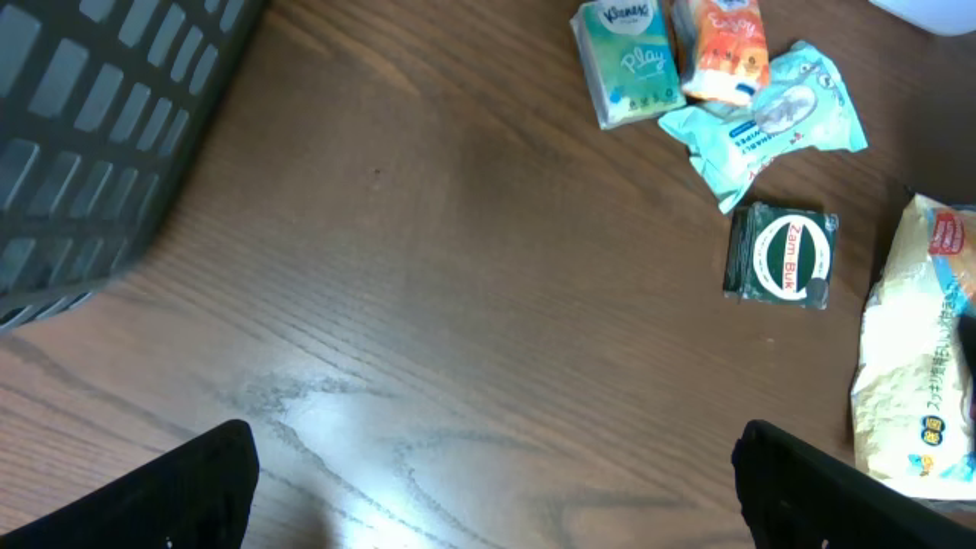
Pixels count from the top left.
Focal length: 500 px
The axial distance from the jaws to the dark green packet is 229 millimeters.
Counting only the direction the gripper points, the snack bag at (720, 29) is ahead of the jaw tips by 253 millimeters.
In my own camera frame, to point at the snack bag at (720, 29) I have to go up.
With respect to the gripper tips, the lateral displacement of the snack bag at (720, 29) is 135 millimeters right.
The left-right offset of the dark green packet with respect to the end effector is 190 millimeters right.
